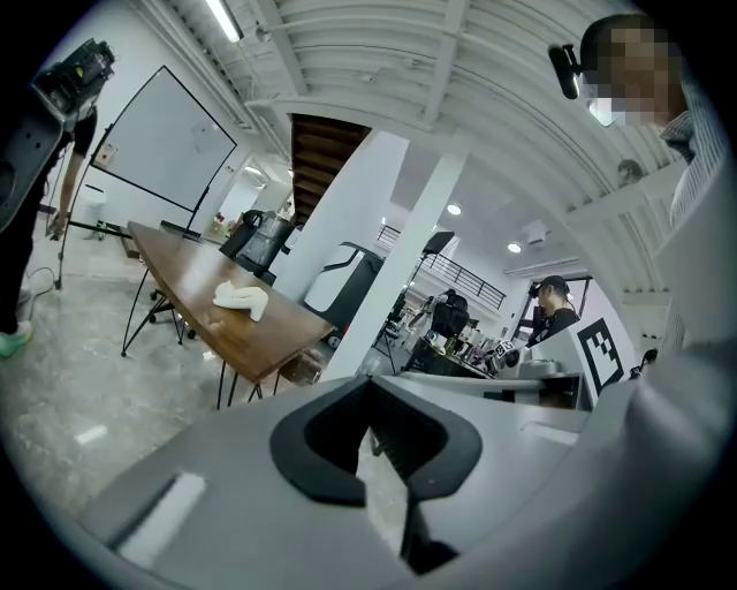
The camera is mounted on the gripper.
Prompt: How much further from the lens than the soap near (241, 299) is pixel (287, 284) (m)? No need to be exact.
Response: 1.2

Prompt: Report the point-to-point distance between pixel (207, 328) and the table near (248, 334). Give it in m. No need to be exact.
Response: 0.1

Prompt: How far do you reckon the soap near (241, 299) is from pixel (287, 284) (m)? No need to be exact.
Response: 1.3

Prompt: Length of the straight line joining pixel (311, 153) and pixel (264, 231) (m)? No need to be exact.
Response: 1.5

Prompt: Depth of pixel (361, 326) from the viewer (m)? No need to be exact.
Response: 1.3

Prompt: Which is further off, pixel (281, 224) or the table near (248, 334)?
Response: pixel (281, 224)

